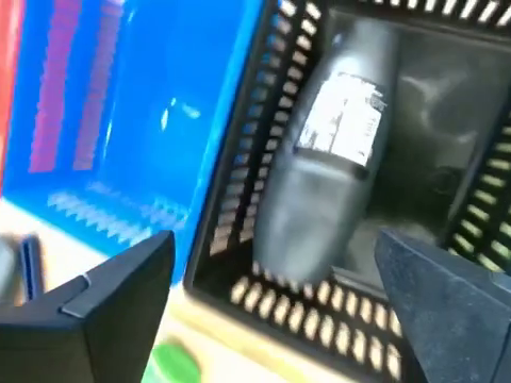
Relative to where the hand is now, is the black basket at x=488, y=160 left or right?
right
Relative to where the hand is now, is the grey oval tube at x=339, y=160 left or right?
right
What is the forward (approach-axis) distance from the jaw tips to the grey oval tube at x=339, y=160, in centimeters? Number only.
3.6
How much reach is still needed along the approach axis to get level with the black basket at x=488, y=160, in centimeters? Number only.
4.7
